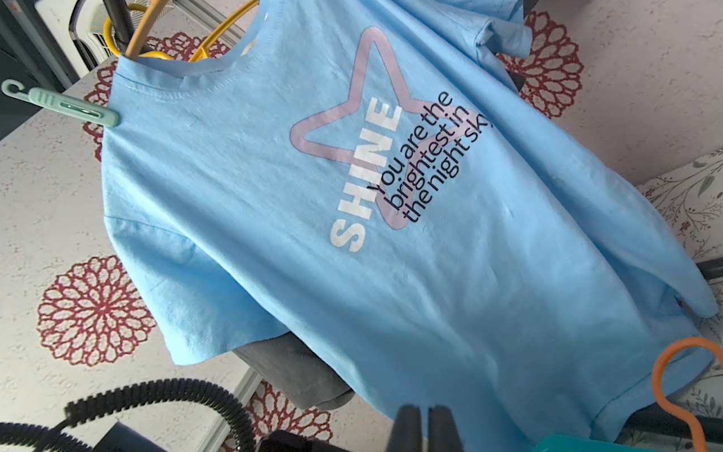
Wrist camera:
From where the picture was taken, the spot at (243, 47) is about 383 mm away.
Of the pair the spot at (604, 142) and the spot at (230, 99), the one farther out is the spot at (604, 142).
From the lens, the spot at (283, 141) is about 369 mm away.
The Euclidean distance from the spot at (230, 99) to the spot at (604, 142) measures 566 mm.
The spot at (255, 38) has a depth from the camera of 379 mm.
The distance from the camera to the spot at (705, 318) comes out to 352 mm.
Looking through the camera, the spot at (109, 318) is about 721 mm away.
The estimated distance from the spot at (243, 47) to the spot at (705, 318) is 544 mm.
